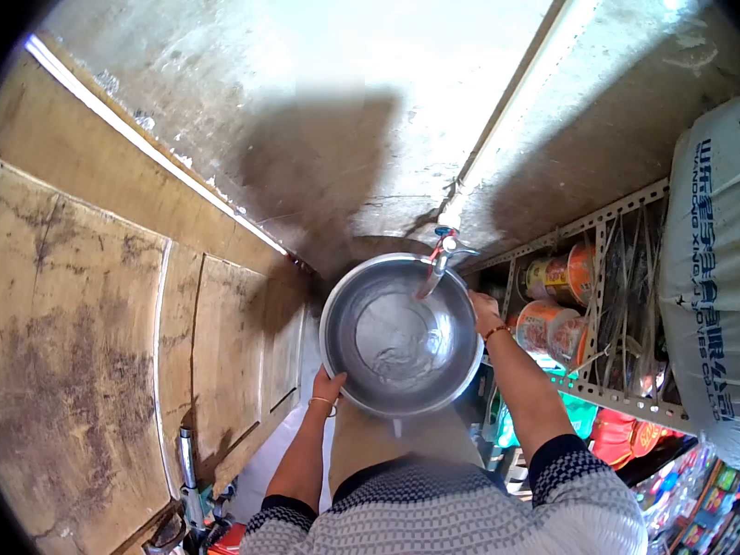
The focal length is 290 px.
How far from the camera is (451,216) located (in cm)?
48.0

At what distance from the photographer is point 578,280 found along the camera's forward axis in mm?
431

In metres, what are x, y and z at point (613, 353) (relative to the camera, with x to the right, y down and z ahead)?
(0.306, 0.093, 0.253)

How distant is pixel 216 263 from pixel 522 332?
0.626 metres

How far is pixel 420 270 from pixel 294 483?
58.0 centimetres

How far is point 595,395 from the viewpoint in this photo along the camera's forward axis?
0.276m

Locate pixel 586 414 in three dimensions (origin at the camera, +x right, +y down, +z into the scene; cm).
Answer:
(69.6, 44.1, 64.4)

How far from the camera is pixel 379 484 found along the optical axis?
0.284 m

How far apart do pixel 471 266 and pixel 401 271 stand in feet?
0.980

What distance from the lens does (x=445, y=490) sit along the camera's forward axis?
0.237 meters

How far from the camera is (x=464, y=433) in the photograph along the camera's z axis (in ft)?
1.730

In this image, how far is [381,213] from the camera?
2.049ft

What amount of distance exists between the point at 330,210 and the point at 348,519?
1.826ft

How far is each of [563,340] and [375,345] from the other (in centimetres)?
44.9

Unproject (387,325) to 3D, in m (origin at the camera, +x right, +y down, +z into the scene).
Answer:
(0.044, 0.124, 0.723)

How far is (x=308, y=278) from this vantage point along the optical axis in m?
1.122

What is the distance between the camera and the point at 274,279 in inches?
31.16

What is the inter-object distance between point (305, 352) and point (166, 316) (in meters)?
1.056
